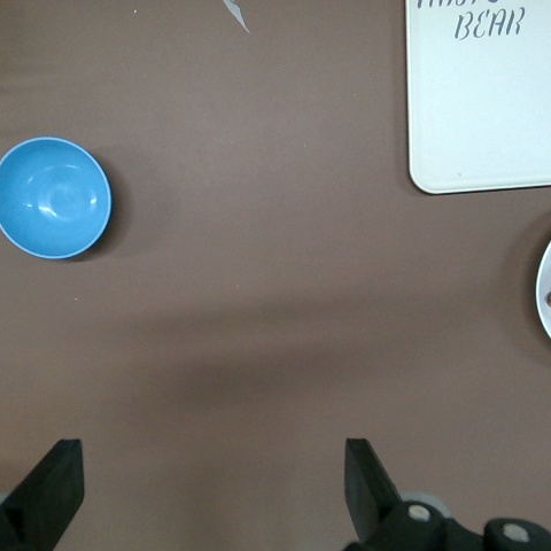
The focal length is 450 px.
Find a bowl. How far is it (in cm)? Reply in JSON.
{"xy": [49, 188], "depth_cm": 52.9}
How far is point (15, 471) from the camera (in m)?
0.588
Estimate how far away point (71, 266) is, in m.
0.553
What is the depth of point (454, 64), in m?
0.527
